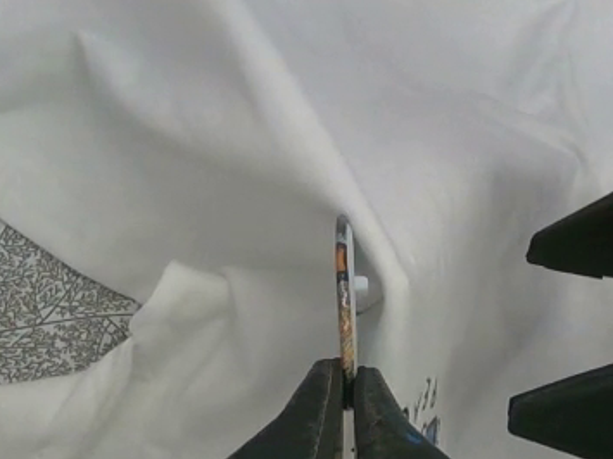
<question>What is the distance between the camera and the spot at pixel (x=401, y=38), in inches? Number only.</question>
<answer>13</answer>
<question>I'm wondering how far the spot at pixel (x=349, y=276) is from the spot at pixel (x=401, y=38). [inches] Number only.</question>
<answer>8</answer>
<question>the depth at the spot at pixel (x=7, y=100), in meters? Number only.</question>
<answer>0.26</answer>
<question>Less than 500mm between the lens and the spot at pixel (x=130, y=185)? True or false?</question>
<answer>True</answer>
